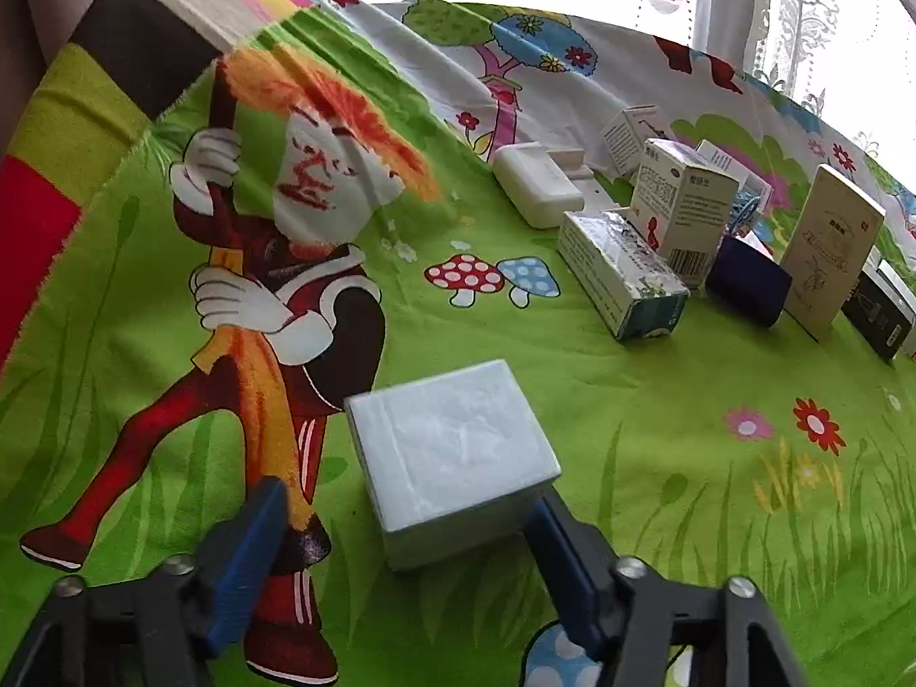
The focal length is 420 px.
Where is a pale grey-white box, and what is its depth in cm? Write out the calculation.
Pixel: (454, 461)
Endpoints: (367, 487), (546, 436)
Apparent size = √((546 - 367)² + (487 - 436)²) = 186 px
True size ≈ 3.9 cm
Depth = focal length × true size / apparent size = 420 × 3.9 / 186 = 8.8 cm
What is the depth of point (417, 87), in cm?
24.0
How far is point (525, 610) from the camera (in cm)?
10.0
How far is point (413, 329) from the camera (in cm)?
17.1
